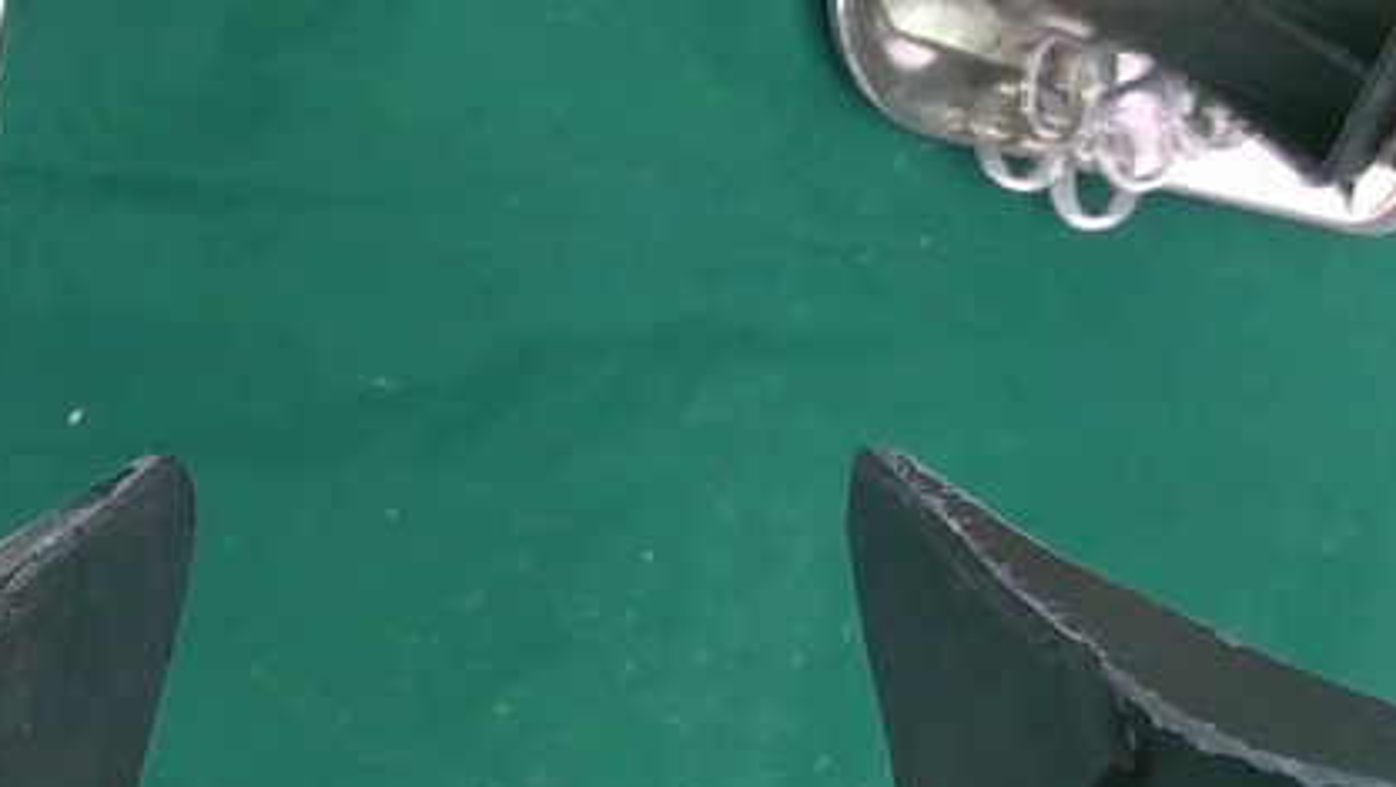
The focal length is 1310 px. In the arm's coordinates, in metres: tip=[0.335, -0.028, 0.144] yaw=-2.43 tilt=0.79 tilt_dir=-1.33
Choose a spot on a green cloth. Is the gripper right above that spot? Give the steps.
Green cloth: pixel (443, 192)
Going straight down, the gripper lands at: (277, 279)
Gap right in the picture ≈ 0.035 m
Gap up in the picture ≈ 0.016 m
Picture right, in the arm's axes = (cos(yaw), sin(yaw)) = (cos(-2.43), sin(-2.43)) = (-0.757, -0.653)
Picture up, in the arm's axes = (-sin(yaw), cos(yaw)) = (0.653, -0.757)
Move = gap right × picture right + gap up × picture up = 0.035 × (-0.757, -0.653) + 0.016 × (0.653, -0.757) = (-0.016, -0.035) m
New position = tip + move = (0.335, -0.028) + (-0.016, -0.035) = (0.319, -0.063) m
Distance to move = √((-0.016)² + (-0.035)²) = 0.038 m
Lined up (within 0.02 m)? 0.038 ≥ 0.02, so no
